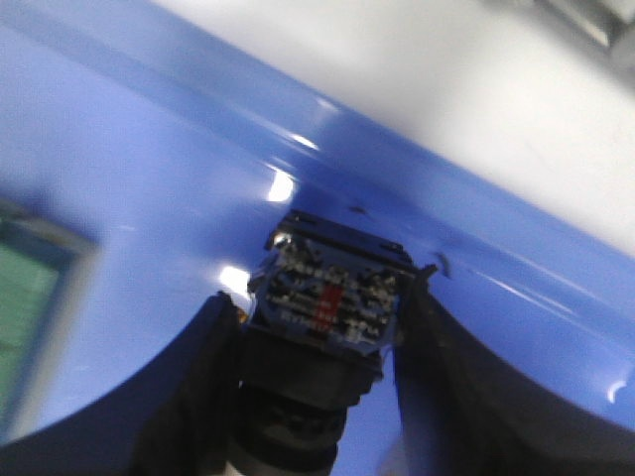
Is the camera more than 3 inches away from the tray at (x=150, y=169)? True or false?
True.
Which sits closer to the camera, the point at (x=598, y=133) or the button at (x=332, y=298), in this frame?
button at (x=332, y=298)
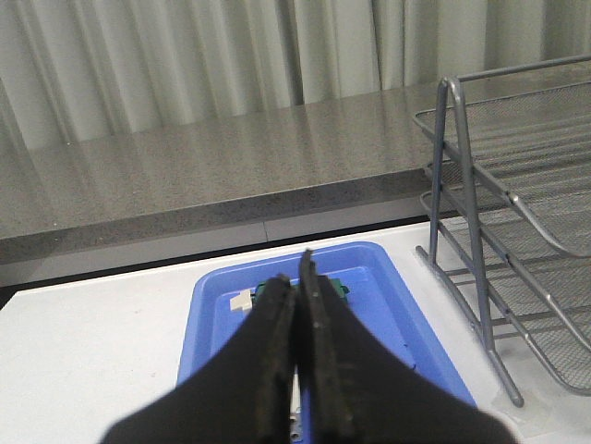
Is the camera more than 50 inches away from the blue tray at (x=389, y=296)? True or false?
False.
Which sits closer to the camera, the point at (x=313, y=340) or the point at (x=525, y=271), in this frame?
point at (x=313, y=340)
